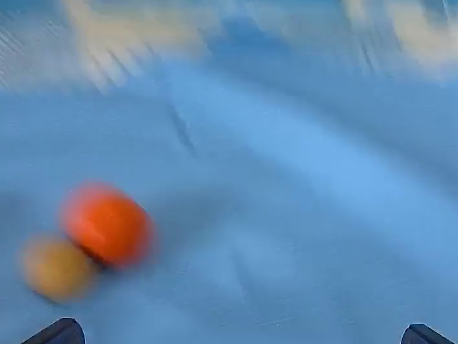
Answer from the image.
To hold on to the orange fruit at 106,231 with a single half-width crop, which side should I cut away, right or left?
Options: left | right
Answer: right
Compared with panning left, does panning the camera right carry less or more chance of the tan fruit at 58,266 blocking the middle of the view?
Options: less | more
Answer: less
